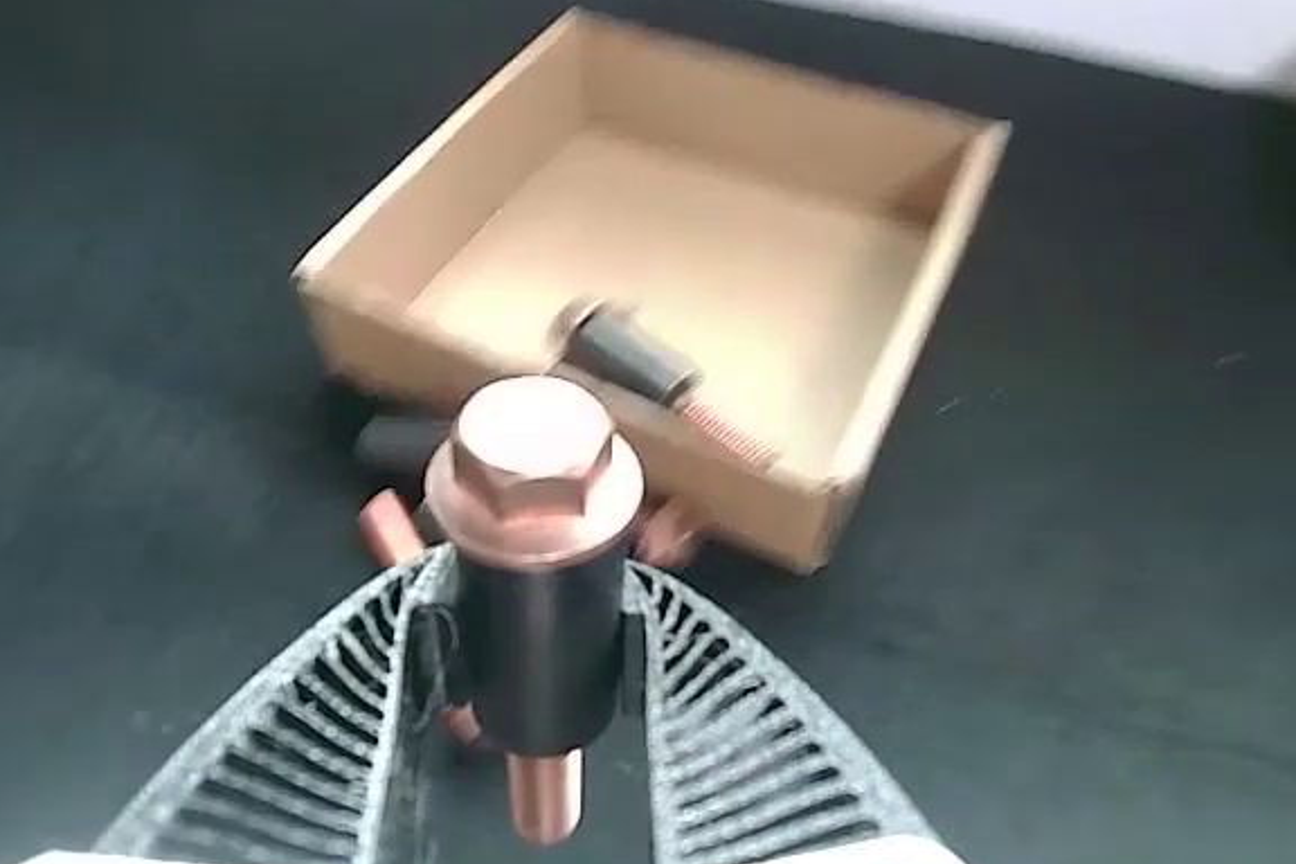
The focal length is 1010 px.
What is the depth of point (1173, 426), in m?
0.303
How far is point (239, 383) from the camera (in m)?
0.316
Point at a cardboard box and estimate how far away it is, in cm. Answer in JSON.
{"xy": [757, 266], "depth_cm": 34.8}
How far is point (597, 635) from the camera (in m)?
0.118
